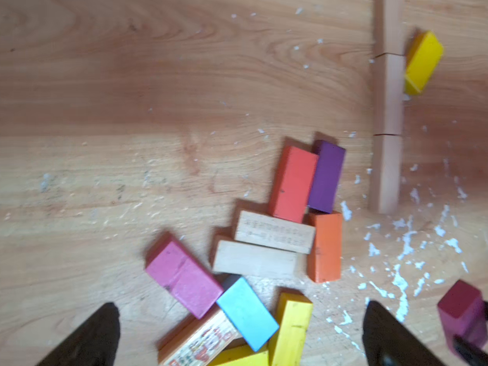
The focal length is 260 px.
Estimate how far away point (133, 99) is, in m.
0.202
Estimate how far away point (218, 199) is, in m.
0.227
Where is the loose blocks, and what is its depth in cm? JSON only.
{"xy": [255, 260], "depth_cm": 22.5}
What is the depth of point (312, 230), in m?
0.241
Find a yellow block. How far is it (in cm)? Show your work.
Position in the image: (423, 62)
Opposite edges: (404, 88), (434, 34)
Span in pixels = sqrt((434 - 404)^2 + (88 - 34)^2) = 62 px
Actual span: about 6.5 cm
Depth = focal length * actual span / span in pixels = 260 * 6.5 / 62 = 27.3 cm
